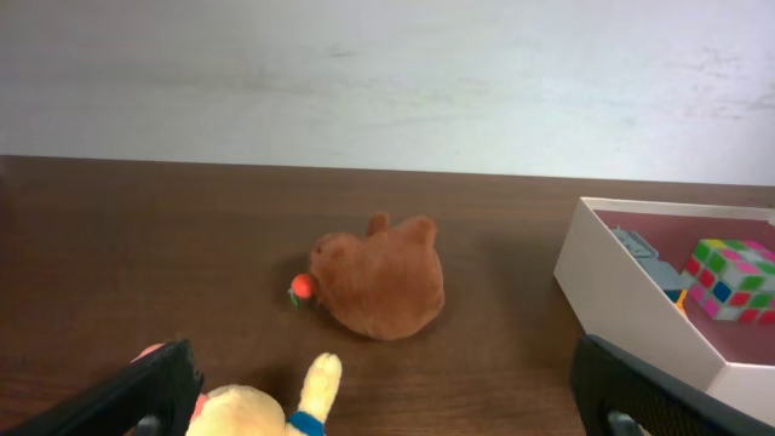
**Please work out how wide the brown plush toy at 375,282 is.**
About 110 mm

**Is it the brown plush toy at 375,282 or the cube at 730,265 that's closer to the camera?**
The brown plush toy

